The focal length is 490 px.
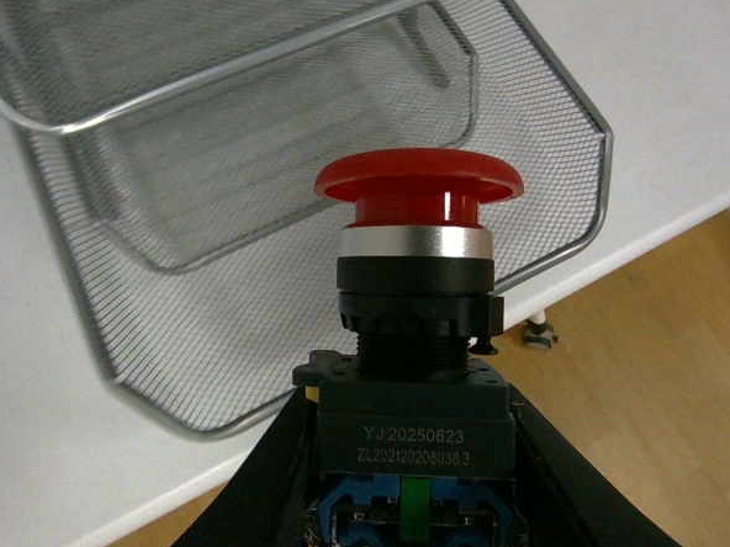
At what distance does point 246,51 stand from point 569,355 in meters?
1.026

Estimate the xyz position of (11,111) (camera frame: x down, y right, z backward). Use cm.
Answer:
(-5.6, -12.3, -16.8)

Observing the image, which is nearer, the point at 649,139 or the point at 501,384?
the point at 501,384

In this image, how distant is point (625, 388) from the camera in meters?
1.040

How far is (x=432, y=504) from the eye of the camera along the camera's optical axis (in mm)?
78

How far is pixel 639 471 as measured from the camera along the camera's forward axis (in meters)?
0.988

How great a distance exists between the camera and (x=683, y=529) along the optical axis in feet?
3.142

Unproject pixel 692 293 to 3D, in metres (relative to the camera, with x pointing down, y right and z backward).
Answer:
(0.046, 0.742, -1.120)

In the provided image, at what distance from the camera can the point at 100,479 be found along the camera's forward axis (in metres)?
0.274

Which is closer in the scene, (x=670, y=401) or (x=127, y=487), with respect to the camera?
(x=127, y=487)

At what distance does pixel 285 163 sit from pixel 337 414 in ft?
0.972

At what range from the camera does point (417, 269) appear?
0.079m

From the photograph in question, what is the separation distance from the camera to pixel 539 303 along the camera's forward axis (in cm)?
33.8

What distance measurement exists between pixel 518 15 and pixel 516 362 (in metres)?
0.914

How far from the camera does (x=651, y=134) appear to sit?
397mm

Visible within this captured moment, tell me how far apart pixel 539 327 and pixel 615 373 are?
0.186 m

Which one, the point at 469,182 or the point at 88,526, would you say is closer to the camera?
the point at 469,182

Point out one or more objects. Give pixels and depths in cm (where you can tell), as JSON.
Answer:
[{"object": "rack", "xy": [604, 158]}, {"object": "button", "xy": [418, 184], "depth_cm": 8.0}]
